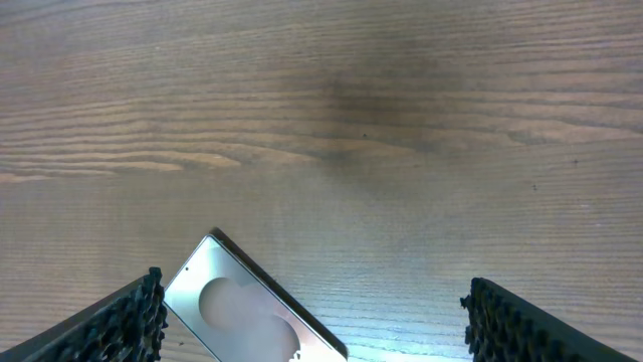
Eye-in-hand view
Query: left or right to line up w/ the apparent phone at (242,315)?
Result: Left, as far as I can tell.
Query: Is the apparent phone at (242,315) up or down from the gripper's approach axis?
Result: The gripper should go down.
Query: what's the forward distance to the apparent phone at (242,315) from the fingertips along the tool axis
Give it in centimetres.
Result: 13.1 cm in the pointing direction.
